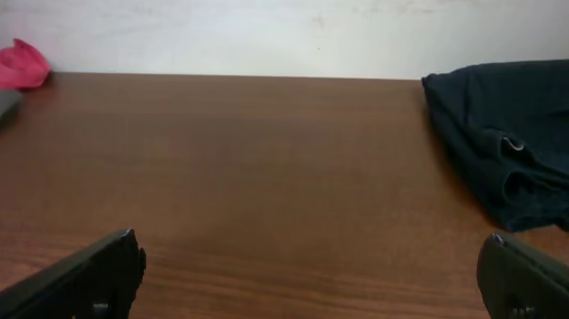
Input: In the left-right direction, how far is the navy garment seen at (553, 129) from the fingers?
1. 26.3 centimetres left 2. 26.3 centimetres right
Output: 2. 26.3 centimetres right
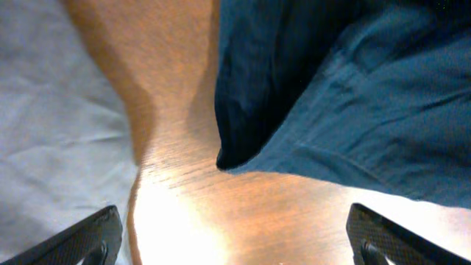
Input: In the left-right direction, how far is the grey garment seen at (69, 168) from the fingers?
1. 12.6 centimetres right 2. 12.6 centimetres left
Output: 2. 12.6 centimetres left
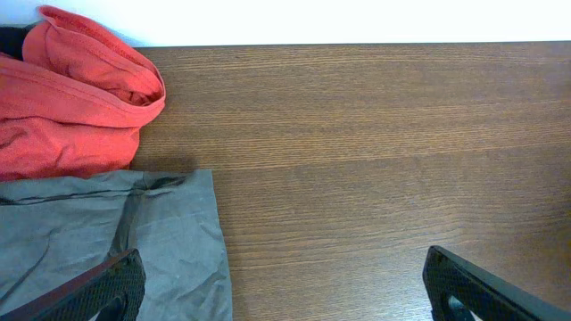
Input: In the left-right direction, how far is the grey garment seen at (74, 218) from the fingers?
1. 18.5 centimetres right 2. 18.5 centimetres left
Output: 2. 18.5 centimetres left
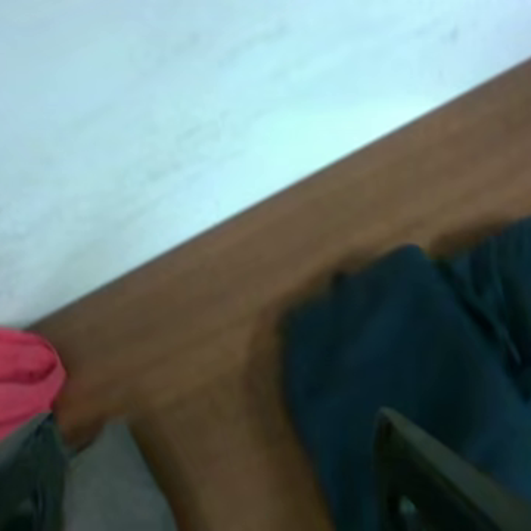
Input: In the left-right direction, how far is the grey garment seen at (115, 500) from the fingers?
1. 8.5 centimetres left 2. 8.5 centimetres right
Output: 1. 8.5 centimetres left
